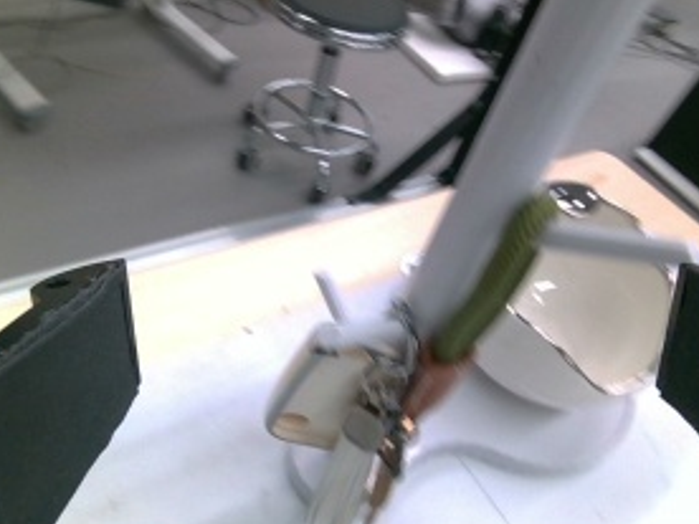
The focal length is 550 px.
1. Determine whether the keys at (363, 421) is positioned at a distance of less than 3.3 inches from the camera.
Options: Yes | No
No
2. Determine whether the spot at pixel (621, 320) or the spot at pixel (644, 122) is closer to the camera.
Options: the spot at pixel (644, 122) | the spot at pixel (621, 320)
the spot at pixel (621, 320)
3. What's the camera depth reading for the spot at pixel (150, 282)?
Options: 14.1 inches | 24.6 inches
14.1 inches
4. Distance, the spot at pixel (330, 259) to the spot at pixel (621, 320)?
Options: 31.4 inches | 3.9 inches | 7.8 inches | 15.7 inches
7.8 inches
5. whether the spot at pixel (107, 82) is farther from the viewer than the green strap at (495, 282)
Options: Yes | No
Yes
